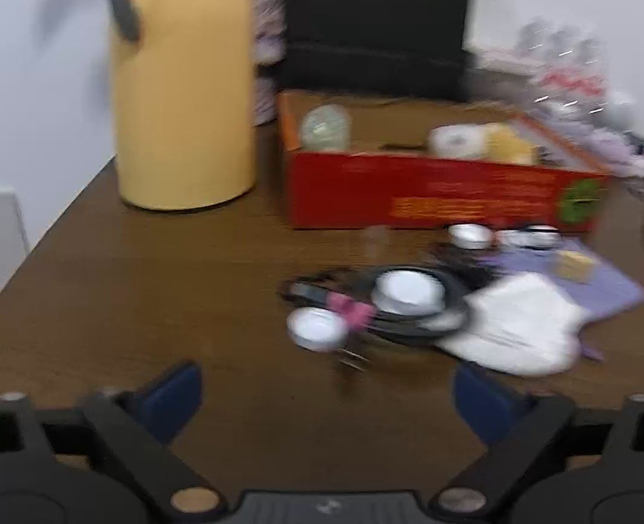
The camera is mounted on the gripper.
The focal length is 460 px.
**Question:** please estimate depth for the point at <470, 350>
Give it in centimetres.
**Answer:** 25.0

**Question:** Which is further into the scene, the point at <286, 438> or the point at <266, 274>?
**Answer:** point at <266, 274>

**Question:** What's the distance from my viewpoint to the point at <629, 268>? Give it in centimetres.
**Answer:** 36.3

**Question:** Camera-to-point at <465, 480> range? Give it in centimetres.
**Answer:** 6.5

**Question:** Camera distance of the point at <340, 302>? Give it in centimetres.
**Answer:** 26.4

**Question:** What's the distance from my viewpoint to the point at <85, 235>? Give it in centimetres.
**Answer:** 34.6

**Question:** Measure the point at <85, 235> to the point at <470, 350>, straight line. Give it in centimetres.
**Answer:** 31.0

